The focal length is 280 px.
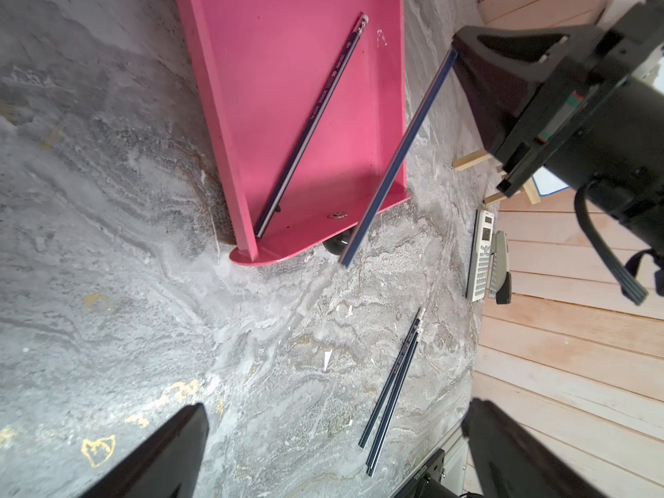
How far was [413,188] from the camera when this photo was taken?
34.6 cm

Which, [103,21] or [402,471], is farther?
[402,471]

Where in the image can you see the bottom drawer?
(290, 86)

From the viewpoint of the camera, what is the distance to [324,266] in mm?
248

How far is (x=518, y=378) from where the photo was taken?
63.7cm

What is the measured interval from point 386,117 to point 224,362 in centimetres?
22.5

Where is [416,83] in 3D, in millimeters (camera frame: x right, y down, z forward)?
(98, -180, 325)

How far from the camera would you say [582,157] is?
14.8cm

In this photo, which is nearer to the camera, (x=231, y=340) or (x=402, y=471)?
(x=231, y=340)

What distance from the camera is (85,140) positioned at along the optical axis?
0.129 m

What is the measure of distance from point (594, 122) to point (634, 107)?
1.6cm

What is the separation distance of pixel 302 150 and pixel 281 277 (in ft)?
0.293

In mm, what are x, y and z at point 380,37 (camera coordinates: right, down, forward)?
(39, -160, 228)

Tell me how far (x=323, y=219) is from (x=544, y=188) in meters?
0.477

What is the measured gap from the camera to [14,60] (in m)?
0.112

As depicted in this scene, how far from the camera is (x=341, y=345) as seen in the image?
10.93 inches

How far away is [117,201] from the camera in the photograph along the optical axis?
5.47 inches

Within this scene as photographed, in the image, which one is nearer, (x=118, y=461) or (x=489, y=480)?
(x=489, y=480)
